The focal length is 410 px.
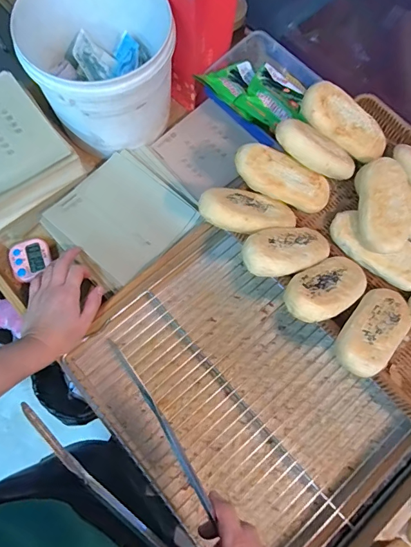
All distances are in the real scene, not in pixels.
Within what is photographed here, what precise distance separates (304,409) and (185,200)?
35.5 cm

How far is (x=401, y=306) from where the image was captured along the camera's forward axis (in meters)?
0.53

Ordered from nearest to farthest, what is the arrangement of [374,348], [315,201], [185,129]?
[374,348] → [315,201] → [185,129]

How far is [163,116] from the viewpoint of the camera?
0.68m

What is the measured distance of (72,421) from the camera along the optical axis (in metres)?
1.14

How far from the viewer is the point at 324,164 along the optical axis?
1.847 feet

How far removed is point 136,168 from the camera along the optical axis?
2.132ft

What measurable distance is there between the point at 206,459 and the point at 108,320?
0.756ft

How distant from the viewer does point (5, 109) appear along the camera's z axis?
0.61 m

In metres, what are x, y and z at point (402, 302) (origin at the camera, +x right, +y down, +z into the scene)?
(0.259, 0.039, 0.539)

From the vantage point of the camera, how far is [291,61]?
71.7cm

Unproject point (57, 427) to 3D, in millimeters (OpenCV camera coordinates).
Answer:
(-473, 494, 1312)

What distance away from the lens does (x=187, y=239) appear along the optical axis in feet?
2.03

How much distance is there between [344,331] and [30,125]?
0.52 meters

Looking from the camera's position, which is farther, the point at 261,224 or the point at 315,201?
the point at 315,201

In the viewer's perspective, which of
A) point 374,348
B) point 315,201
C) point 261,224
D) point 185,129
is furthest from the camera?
point 185,129

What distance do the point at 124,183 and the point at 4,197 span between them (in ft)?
0.57

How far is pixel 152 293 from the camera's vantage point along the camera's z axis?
58.9cm

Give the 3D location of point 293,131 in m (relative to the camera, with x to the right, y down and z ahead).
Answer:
(0.114, -0.184, 0.530)

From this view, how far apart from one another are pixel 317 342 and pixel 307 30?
0.56 metres

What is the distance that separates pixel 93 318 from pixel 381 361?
0.37 meters

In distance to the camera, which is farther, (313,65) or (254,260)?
(313,65)

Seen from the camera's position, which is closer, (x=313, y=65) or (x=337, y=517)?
(x=337, y=517)
